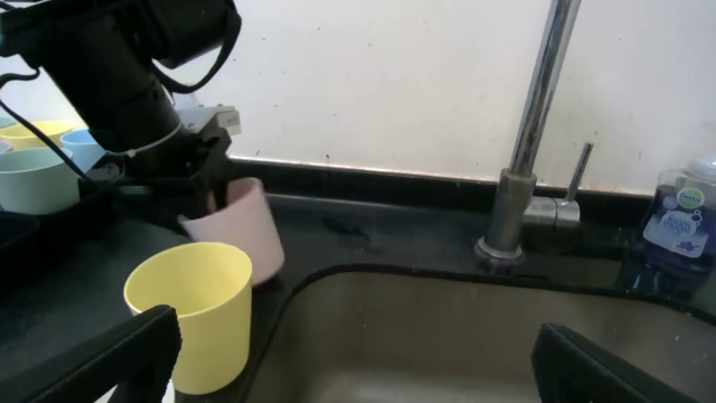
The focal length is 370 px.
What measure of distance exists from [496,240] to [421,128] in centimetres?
17.3

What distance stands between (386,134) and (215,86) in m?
0.237

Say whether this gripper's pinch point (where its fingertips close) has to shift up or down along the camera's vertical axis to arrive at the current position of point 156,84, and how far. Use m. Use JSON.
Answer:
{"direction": "up", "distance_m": 0.117}

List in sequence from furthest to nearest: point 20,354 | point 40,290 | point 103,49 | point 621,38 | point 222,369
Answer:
point 621,38 > point 40,290 > point 20,354 > point 222,369 > point 103,49

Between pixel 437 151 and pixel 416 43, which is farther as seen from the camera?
pixel 437 151

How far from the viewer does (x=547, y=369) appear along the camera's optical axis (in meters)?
0.090

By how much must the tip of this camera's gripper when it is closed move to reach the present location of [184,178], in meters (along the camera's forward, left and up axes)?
(0.169, 0.126, 0.054)

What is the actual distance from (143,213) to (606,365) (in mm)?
308

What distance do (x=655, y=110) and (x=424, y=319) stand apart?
0.377m

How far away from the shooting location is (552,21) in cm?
32.7

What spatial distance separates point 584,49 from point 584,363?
0.459 metres

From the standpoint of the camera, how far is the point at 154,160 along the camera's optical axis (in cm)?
26.3

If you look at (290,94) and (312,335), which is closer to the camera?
(312,335)

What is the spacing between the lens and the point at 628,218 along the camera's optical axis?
0.479m

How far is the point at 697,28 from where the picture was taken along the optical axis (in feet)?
1.319

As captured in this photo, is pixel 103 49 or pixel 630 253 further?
pixel 630 253

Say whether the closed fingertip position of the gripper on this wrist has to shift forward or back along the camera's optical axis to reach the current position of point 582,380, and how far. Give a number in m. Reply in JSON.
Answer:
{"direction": "back", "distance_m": 0.020}

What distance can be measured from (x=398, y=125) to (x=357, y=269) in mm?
202

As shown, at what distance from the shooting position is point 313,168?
507mm

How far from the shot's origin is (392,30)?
43.5 cm

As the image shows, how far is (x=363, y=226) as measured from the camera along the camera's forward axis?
468 mm

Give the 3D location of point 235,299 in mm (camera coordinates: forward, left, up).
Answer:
(232, 77, -60)

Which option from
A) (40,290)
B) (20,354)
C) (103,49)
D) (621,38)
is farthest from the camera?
(621,38)

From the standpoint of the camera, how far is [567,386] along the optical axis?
83mm

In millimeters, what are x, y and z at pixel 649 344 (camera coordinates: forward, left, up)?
(366, -295, -140)

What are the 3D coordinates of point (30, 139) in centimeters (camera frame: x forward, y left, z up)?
(45.6, 40.8, 8.2)

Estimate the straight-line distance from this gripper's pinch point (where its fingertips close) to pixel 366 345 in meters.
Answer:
0.307
